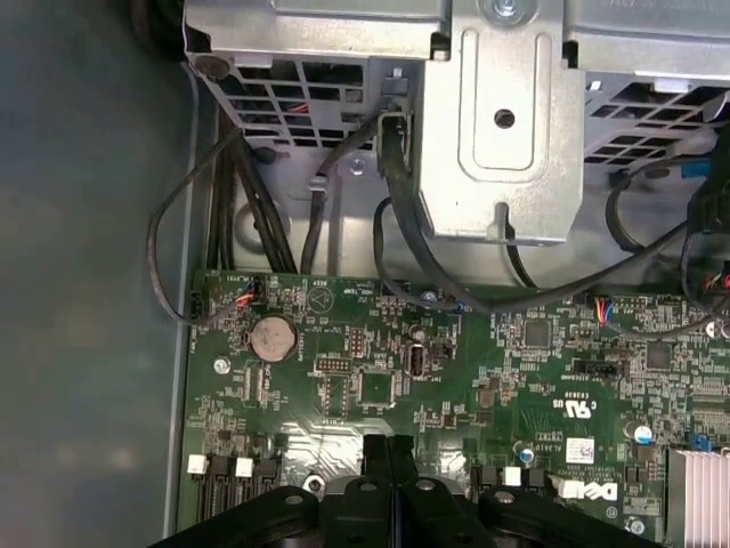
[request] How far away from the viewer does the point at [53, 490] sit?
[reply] Approximately 12.1 cm
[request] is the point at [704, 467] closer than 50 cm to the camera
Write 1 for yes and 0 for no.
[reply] 1
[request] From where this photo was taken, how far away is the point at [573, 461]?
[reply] Approximately 20.8 cm
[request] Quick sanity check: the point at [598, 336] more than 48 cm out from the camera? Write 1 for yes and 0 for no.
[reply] 0
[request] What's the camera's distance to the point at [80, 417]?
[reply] Approximately 13.2 cm
